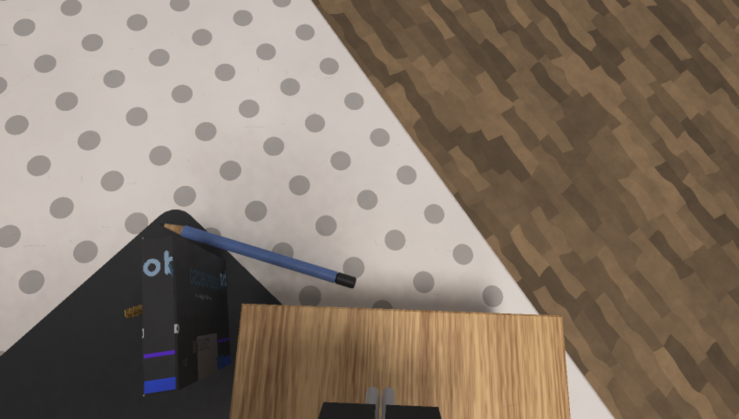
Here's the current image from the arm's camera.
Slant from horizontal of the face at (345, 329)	0 degrees
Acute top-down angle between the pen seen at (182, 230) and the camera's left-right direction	16 degrees
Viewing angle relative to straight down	15 degrees
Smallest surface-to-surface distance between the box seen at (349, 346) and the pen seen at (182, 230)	13mm
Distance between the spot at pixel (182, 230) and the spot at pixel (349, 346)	138mm
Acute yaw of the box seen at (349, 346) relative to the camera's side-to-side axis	2 degrees
